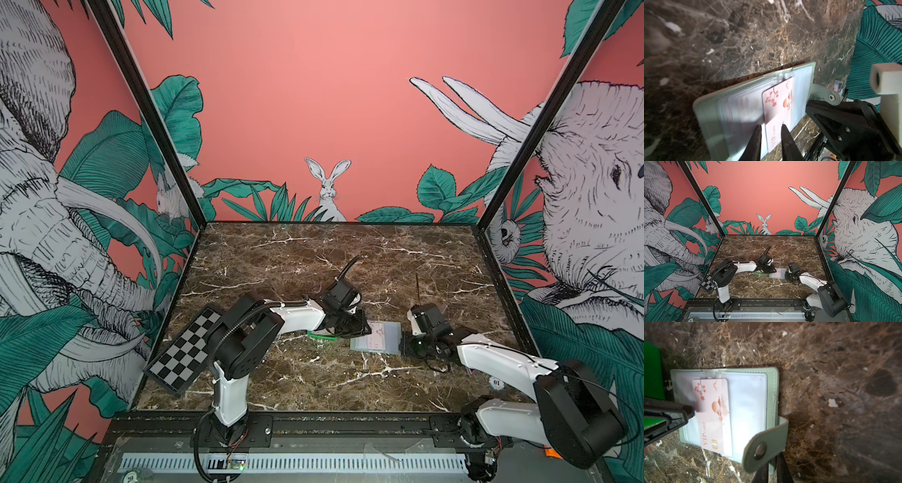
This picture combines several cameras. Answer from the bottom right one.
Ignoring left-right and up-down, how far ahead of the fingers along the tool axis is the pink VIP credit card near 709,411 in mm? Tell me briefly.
Approximately 34 mm.

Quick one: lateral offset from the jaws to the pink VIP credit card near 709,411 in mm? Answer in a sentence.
My estimate is 74 mm to the left.

